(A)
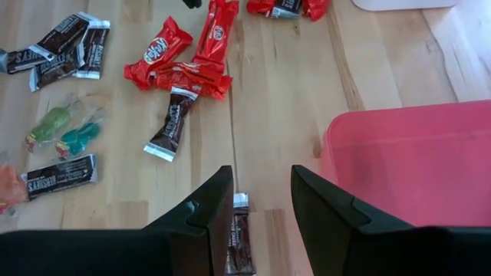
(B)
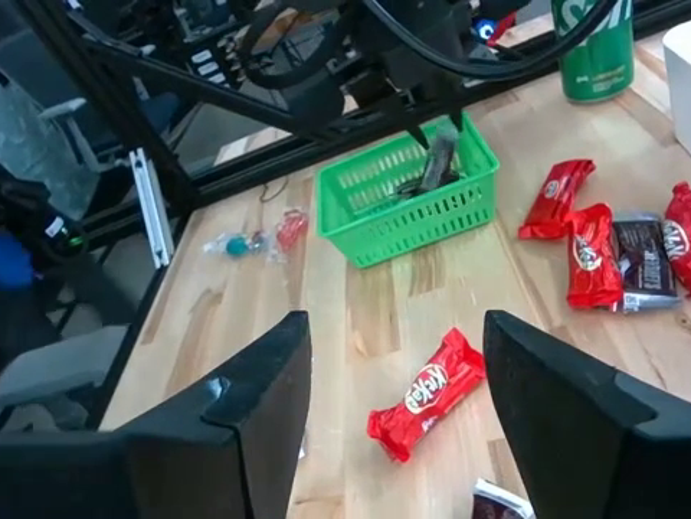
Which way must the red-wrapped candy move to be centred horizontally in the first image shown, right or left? Right.
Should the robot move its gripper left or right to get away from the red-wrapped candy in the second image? Left.
